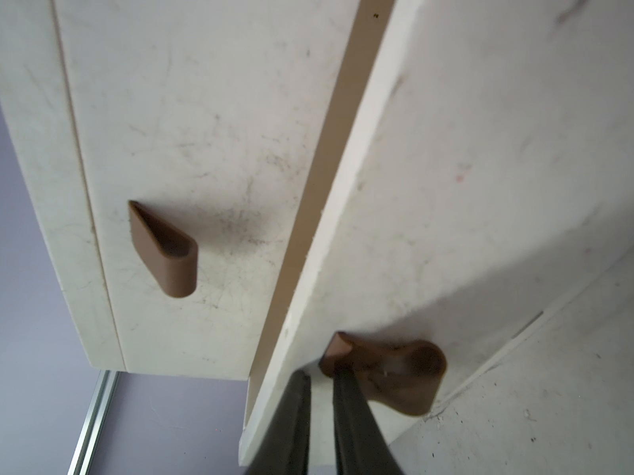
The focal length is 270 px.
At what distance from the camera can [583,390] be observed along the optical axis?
13.6 cm

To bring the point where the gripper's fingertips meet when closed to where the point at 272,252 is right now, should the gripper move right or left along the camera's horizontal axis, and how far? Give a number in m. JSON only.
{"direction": "left", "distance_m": 0.022}

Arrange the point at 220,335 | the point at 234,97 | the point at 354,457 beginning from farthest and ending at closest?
the point at 220,335 > the point at 234,97 > the point at 354,457

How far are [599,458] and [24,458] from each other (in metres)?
0.825

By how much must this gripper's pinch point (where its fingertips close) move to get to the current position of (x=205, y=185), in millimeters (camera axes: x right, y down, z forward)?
(-42, -67, 1)

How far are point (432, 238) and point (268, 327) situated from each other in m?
0.112

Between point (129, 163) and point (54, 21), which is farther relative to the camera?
point (129, 163)

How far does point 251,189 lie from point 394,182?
2.23 inches

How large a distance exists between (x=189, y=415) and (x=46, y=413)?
0.843 feet

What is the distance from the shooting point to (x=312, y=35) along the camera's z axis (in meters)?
0.071

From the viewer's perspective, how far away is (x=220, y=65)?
0.074 meters

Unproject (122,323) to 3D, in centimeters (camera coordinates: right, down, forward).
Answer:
(-10.8, 4.5, 14.9)

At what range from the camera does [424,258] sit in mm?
79

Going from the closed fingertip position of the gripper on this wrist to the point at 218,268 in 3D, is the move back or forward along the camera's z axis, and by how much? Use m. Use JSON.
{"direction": "forward", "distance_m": 0.030}

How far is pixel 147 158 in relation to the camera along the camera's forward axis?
90 millimetres

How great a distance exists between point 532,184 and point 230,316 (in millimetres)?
144

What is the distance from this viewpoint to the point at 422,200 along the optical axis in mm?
64

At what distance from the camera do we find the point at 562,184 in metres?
0.066

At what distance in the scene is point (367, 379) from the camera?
9.7 cm

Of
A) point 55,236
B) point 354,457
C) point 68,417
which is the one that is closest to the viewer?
point 354,457

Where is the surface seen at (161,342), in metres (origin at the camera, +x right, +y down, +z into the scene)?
(-0.094, 0.059, 0.163)

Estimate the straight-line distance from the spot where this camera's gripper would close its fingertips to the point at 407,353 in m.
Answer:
0.033

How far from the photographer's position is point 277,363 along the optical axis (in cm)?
10.1

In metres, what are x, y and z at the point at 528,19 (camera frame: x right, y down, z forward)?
(0.037, -0.035, 0.045)

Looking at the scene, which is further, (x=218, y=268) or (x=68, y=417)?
(x=68, y=417)

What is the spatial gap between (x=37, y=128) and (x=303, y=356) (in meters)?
0.108

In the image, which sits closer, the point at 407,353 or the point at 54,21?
the point at 54,21
